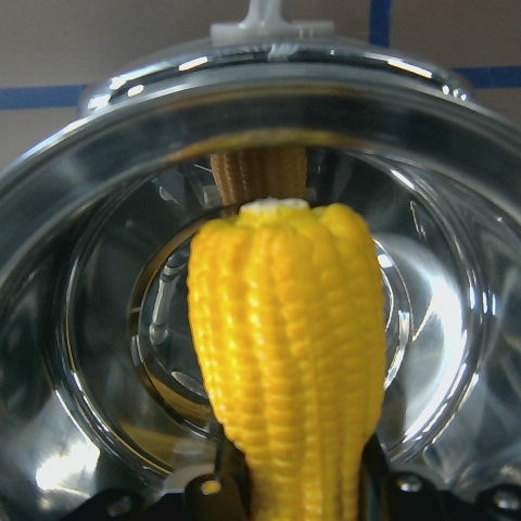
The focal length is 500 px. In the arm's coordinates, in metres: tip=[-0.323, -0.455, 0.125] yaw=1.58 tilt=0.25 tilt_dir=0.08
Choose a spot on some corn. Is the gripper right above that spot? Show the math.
Corn: at (287, 347)
Spot straight below the gripper: (272, 285)
Error right in the picture ≈ -0.005 m (measured in the arm's xy plane; from this camera angle, the point appears right of the landing spot)
Error up in the picture ≈ 0.051 m (measured in the arm's xy plane; from this camera angle, the point appears below the landing spot)
Picture right, in the arm's axes = (cos(yaw), sin(yaw)) = (cos(1.58), sin(1.58)) = (-0.009, 1.000)
Picture up, in the arm's axes = (-sin(yaw), cos(yaw)) = (-1.000, -0.009)
Move = error right × picture right + error up × picture up = -0.005 × (-0.009, 1.000) + 0.051 × (-1.000, -0.009) = (-0.051, -0.005) m
Goal = tip + move = (-0.323, -0.455) + (-0.051, -0.005) = (-0.374, -0.460) m
Length of the move = √((-0.051)² + (-0.005)²) = 0.051 m
Lined up (within 0.02 m)? 0.051 ≥ 0.02, so no
